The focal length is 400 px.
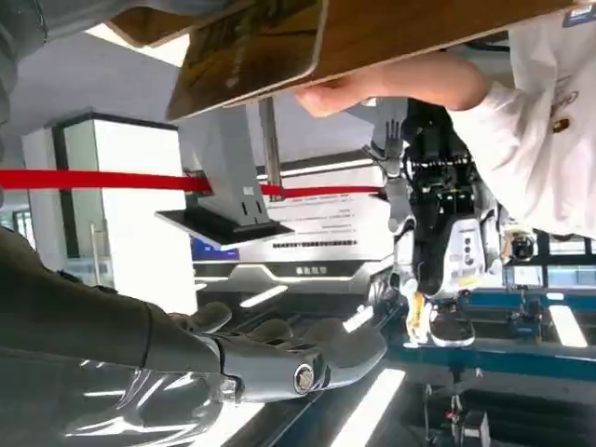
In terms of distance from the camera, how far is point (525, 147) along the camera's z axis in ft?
2.426

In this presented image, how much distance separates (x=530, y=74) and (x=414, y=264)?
128.3cm

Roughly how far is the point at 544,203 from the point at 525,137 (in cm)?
12.6

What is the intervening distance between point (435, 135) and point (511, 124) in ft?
4.248

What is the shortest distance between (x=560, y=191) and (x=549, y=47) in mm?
253

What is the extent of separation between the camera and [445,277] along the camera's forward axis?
1.937m

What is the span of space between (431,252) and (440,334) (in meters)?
0.469

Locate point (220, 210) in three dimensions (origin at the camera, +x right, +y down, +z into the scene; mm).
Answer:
(-275, -44, 1413)

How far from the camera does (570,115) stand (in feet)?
2.325

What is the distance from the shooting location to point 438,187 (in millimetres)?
1970

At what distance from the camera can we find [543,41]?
73.0 centimetres

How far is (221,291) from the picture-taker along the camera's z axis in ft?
27.717

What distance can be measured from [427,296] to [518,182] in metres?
1.313

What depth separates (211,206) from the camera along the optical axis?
141.9 cm

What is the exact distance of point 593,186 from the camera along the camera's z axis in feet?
2.285

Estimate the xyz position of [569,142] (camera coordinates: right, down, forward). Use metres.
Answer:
(0.461, -0.139, 0.711)

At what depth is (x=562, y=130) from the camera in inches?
28.29

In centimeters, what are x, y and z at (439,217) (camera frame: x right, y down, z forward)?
(67.0, -2.9, 196.8)
